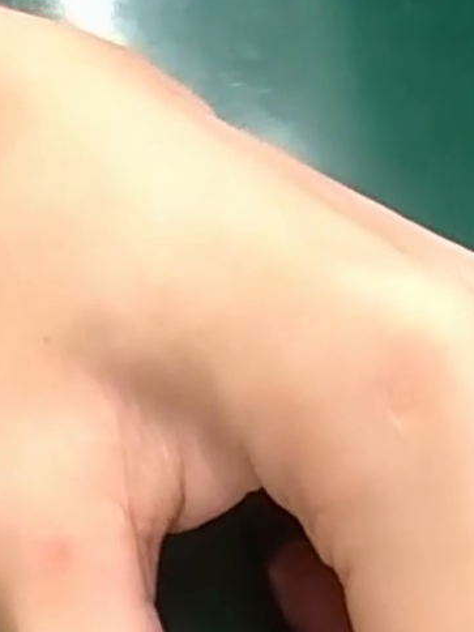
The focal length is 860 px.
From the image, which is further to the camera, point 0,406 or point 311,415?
point 0,406

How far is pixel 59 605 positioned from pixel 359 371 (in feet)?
0.156

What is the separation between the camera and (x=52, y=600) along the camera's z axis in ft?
0.338

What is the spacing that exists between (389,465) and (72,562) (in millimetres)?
43

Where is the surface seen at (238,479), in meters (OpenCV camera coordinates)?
(0.000, 0.020, 0.102)

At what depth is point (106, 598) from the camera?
103 mm

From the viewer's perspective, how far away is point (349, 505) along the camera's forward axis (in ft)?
0.280

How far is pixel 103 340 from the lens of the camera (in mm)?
109

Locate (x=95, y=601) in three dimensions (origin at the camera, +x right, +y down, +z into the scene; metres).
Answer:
(-0.017, 0.034, 0.103)

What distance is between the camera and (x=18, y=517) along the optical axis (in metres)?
0.106

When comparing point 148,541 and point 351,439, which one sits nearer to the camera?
point 351,439

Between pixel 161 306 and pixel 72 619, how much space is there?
0.039 meters

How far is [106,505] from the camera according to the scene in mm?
107

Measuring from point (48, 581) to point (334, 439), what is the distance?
0.042 metres

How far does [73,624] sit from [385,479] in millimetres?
44

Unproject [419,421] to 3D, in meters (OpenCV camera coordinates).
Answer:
(0.018, 0.010, 0.084)

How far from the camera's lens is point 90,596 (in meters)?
0.103

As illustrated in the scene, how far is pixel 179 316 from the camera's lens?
0.102 meters

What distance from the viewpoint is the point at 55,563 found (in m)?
0.104
